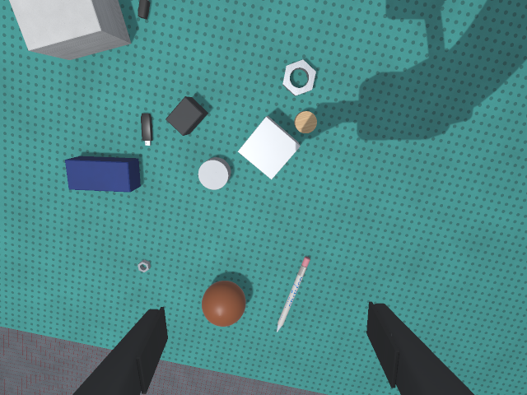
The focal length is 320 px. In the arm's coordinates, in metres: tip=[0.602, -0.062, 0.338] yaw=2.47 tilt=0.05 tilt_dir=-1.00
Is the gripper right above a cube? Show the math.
Cube: pixel (269, 147)
Spot straight below the gripper: (274, 174)
Error right in the image: about -0.005 m
Error up in the image: about 0.045 m
Image right, in the arm's axes = (cos(yaw), sin(yaw)) = (cos(2.47), sin(2.47)) = (-0.783, 0.622)
Image up, in the arm's axes = (-sin(yaw), cos(yaw)) = (-0.622, -0.783)
Move = error right * image right + error up * image up = -0.005 * (-0.783, 0.622) + 0.045 * (-0.622, -0.783) = (-0.024, -0.038) m
Target = tip + move = (0.602, -0.062) + (-0.024, -0.038) = (0.578, -0.100) m
Length of the move = sqrt((-0.024)^2 + (-0.038)^2) = 0.045 m
Lined up (within 0.02 m)? 0.045 >= 0.02, so no
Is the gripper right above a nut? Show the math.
Nut: pixel (306, 70)
Spot straight below the gripper: (274, 174)
Error right in the image: about 0.043 m
Error up in the image: about 0.137 m
Image right, in the arm's axes = (cos(yaw), sin(yaw)) = (cos(2.47), sin(2.47)) = (-0.783, 0.622)
Image up, in the arm's axes = (-sin(yaw), cos(yaw)) = (-0.622, -0.783)
Move = error right * image right + error up * image up = 0.043 * (-0.783, 0.622) + 0.137 * (-0.622, -0.783) = (-0.119, -0.081) m
Target = tip + move = (0.602, -0.062) + (-0.119, -0.081) = (0.483, -0.143) m
Length of the move = sqrt((-0.119)^2 + (-0.081)^2) = 0.144 m
Lined up (within 0.02 m)? 0.144 >= 0.02, so no
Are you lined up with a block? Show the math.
Block: pixel (186, 115)
Spot straight below the gripper: (274, 174)
Error right in the image: about -0.112 m
Error up in the image: about 0.086 m
Image right, in the arm's axes = (cos(yaw), sin(yaw)) = (cos(2.47), sin(2.47)) = (-0.783, 0.622)
Image up, in the arm's axes = (-sin(yaw), cos(yaw)) = (-0.622, -0.783)
Move = error right * image right + error up * image up = -0.112 * (-0.783, 0.622) + 0.086 * (-0.622, -0.783) = (0.034, -0.137) m
Target = tip + move = (0.602, -0.062) + (0.034, -0.137) = (0.636, -0.199) m
Length of the move = sqrt(0.034^2 + (-0.137)^2) = 0.141 m
Lined up (within 0.02 m)? 0.141 >= 0.02, so no
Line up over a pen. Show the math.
Pen: pixel (293, 292)
Spot straight below the gripper: (274, 174)
Error right in the image: about 0.027 m
Error up in the image: about -0.188 m
Image right, in the arm's axes = (cos(yaw), sin(yaw)) = (cos(2.47), sin(2.47)) = (-0.783, 0.622)
Image up, in the arm's axes = (-sin(yaw), cos(yaw)) = (-0.622, -0.783)
Move = error right * image right + error up * image up = 0.027 * (-0.783, 0.622) + (-0.188) * (-0.622, -0.783) = (0.096, 0.164) m
Target = tip + move = (0.602, -0.062) + (0.096, 0.164) = (0.698, 0.102) m
Length of the move = sqrt(0.096^2 + 0.164^2) = 0.190 m
Already lined up (within 0.02 m)? 0.190 >= 0.02, so no
